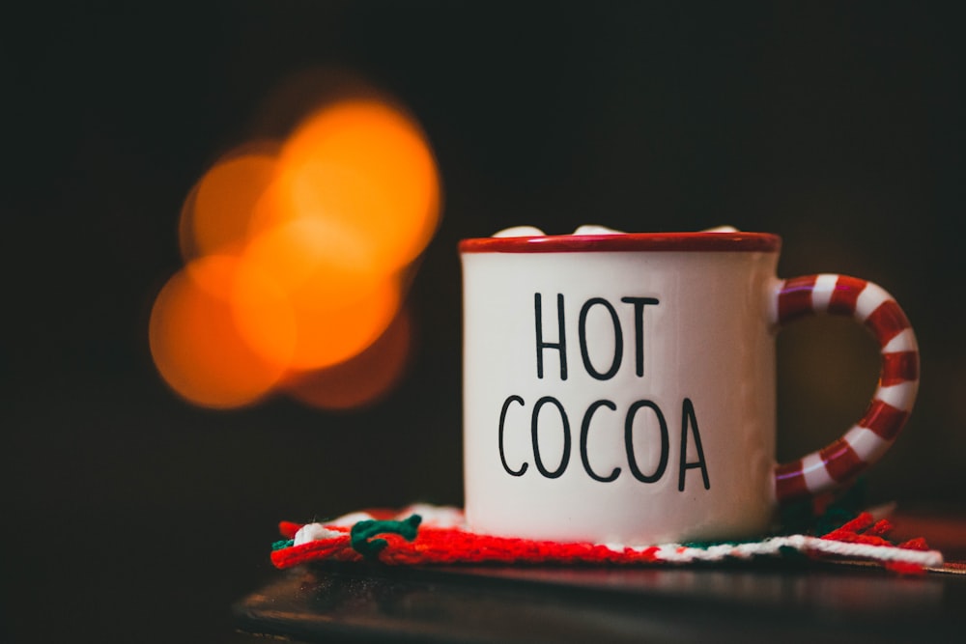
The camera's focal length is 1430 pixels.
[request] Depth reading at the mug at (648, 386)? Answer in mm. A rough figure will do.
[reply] About 389 millimetres.
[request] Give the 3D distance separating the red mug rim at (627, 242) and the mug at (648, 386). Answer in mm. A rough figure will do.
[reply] About 40 millimetres.
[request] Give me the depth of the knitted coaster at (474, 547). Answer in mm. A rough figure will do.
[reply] About 383 millimetres.
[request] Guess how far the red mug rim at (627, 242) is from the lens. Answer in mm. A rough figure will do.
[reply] About 386 millimetres.
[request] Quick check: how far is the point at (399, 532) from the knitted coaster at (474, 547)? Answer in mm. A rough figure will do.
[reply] About 22 millimetres.
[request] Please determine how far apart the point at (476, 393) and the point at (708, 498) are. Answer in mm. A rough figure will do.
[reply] About 73 millimetres.
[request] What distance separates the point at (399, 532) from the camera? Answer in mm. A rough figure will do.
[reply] About 391 millimetres.
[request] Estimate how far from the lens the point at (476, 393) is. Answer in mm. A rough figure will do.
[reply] About 415 millimetres.
